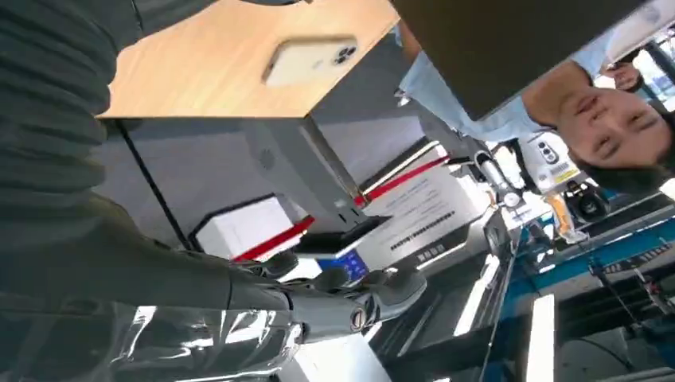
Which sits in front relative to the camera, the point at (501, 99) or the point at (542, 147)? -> The point at (501, 99).
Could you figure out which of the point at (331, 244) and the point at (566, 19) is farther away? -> The point at (331, 244).
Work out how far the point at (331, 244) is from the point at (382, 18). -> 40.8 inches.
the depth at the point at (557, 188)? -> 71.6 inches.
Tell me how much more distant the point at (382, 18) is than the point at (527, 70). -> 12.3 inches.
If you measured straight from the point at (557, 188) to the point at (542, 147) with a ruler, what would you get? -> 9.1 inches.
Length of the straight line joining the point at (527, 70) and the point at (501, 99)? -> 1.0 inches.
